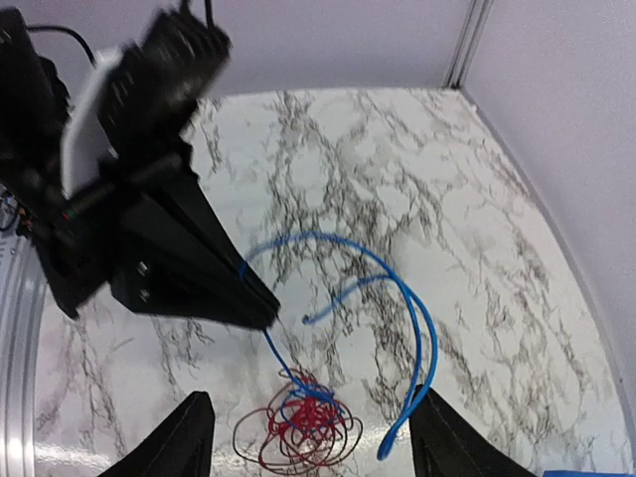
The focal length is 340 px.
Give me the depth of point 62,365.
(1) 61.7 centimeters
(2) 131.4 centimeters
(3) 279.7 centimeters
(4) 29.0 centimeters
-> (4)
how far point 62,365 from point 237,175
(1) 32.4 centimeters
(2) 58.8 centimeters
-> (1)
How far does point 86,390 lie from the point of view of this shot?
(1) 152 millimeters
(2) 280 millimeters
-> (2)
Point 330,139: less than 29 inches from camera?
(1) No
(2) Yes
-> (2)
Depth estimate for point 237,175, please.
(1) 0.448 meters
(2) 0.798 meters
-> (1)
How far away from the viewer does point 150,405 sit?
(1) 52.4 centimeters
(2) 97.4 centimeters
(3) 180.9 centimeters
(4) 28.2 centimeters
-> (4)
